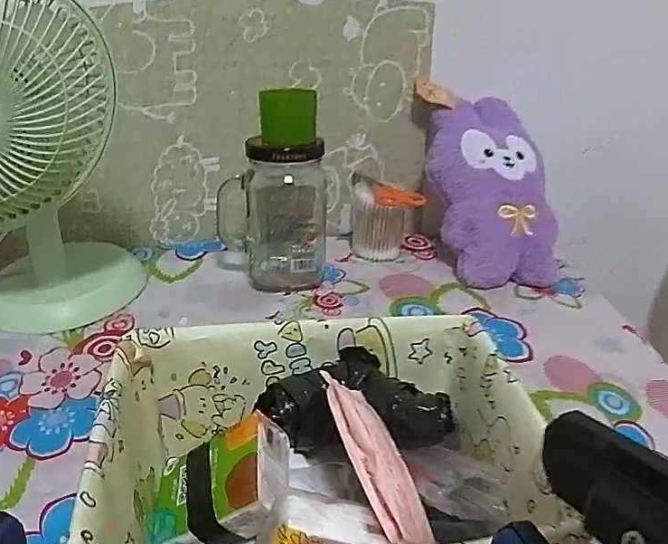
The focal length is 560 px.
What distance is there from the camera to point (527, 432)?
23.1cm

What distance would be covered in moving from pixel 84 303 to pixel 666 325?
90.4 cm

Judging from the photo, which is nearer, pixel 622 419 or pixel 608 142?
pixel 622 419

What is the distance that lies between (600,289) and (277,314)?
1.800 feet

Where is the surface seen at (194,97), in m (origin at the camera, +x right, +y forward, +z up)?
(-0.145, 0.576, 0.194)

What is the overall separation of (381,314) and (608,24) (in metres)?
0.51

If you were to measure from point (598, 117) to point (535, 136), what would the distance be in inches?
4.20

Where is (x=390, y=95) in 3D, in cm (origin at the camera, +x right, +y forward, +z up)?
(6.8, 61.7, 20.2)

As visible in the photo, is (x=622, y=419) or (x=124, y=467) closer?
(x=124, y=467)

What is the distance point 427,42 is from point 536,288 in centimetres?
29.6

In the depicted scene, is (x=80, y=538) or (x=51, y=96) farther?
(x=51, y=96)

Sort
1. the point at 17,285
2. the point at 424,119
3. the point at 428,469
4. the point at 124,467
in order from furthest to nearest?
the point at 424,119
the point at 17,285
the point at 428,469
the point at 124,467

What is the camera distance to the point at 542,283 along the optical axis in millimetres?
568

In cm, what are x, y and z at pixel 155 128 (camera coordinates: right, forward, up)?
(-19.0, 58.1, 16.3)

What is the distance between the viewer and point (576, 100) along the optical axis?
2.155 feet

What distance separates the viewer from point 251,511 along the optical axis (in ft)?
0.73

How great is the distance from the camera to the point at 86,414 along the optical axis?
0.36m

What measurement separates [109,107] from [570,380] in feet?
1.37

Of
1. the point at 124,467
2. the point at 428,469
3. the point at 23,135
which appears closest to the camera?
the point at 124,467

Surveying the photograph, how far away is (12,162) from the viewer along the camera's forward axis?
35.4 centimetres

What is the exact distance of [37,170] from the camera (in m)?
0.37

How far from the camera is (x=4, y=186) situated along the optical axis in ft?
1.19

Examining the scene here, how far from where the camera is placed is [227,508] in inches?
8.85
